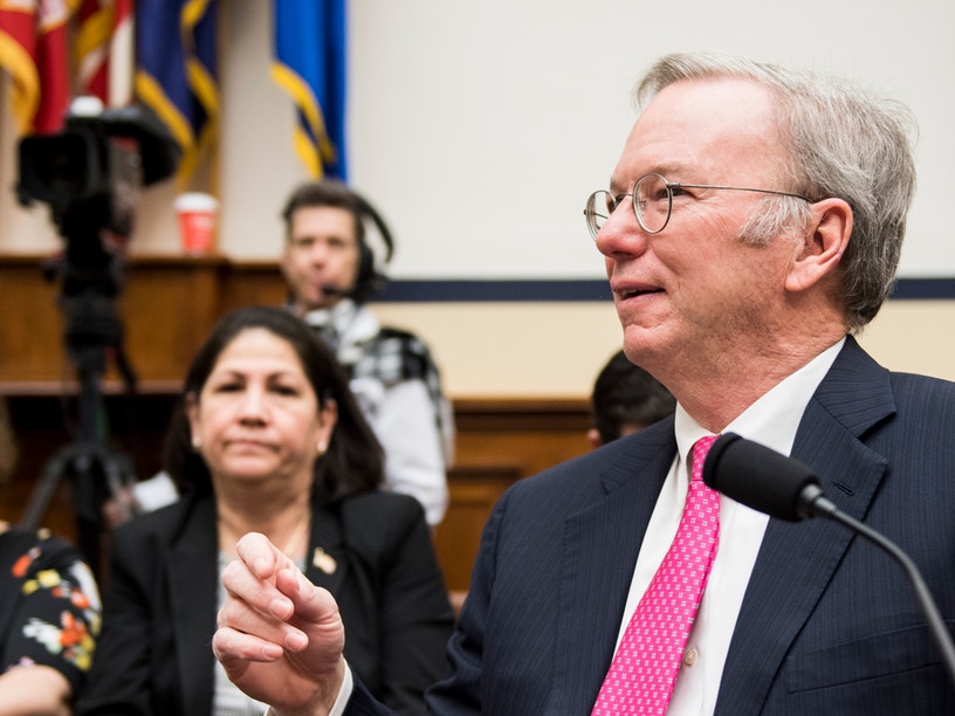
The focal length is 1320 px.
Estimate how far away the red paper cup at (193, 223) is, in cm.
434.8
